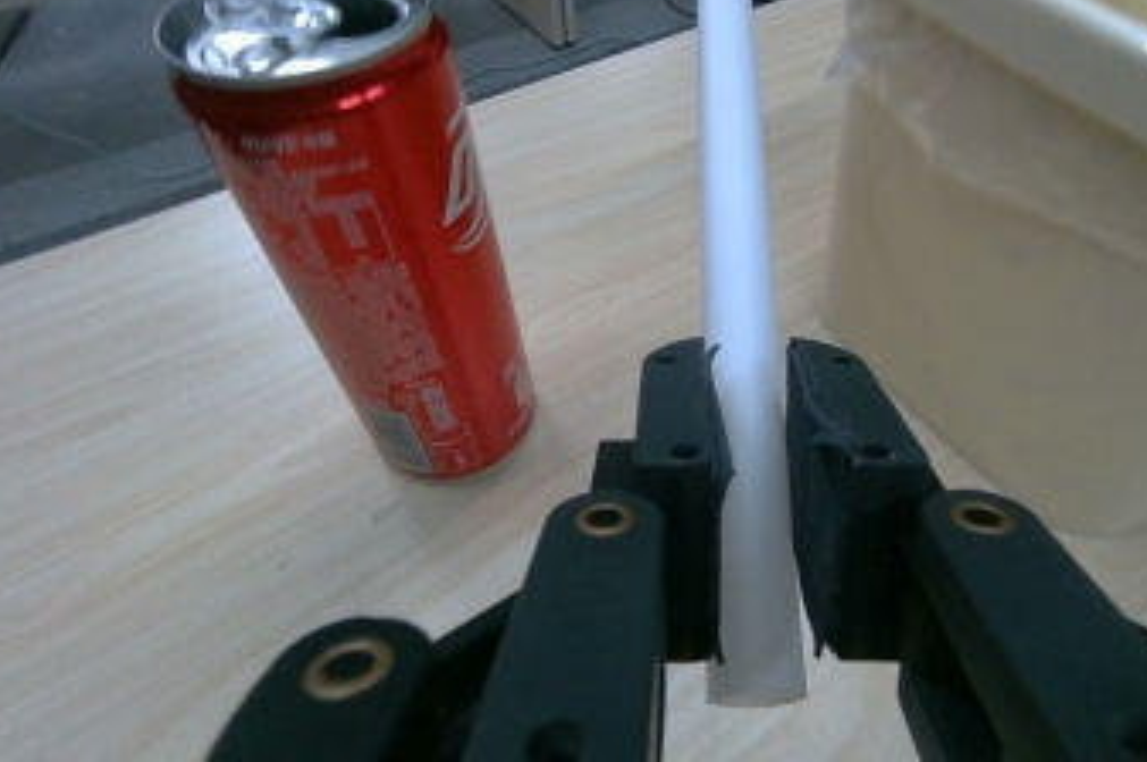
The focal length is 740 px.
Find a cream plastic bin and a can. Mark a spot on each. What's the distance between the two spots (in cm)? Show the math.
Cream plastic bin: pixel (1118, 273), depth ≈ 17.0 cm
Can: pixel (301, 39), depth ≈ 14.6 cm
Gap across the image ≈ 18.2 cm
Depth gap = 17.0 − 14.6 = 2.4 cm
Total distance = √(gap across the image² + depth gap²) = √(18.2² + 2.4²) = 18.4 cm
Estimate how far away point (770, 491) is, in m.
0.094
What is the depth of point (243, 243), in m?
0.319
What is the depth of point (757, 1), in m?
1.767
